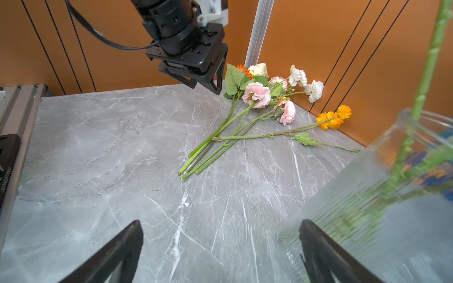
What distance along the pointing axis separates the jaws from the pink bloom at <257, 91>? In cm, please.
38.4

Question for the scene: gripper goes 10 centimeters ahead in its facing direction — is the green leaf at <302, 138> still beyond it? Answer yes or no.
Yes.

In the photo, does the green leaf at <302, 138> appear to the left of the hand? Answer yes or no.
No.

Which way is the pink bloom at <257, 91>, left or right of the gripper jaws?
right

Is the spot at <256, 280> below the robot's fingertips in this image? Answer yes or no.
Yes.

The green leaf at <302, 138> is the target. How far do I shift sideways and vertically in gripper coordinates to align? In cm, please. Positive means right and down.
21.9, 10.3

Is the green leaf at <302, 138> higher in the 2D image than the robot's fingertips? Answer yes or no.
Yes.

